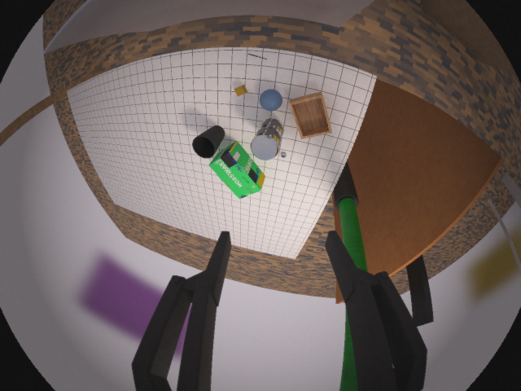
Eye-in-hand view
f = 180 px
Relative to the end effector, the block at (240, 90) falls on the left.
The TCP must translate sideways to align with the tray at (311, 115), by 11 cm right.
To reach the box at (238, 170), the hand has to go left.
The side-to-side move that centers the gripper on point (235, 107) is 9 cm left.
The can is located 29 cm from the end effector's fingertips.
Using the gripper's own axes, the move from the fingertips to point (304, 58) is 8 cm right, 23 cm up and 34 cm forward.
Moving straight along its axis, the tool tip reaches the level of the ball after 33 cm.
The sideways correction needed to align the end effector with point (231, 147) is 11 cm left.
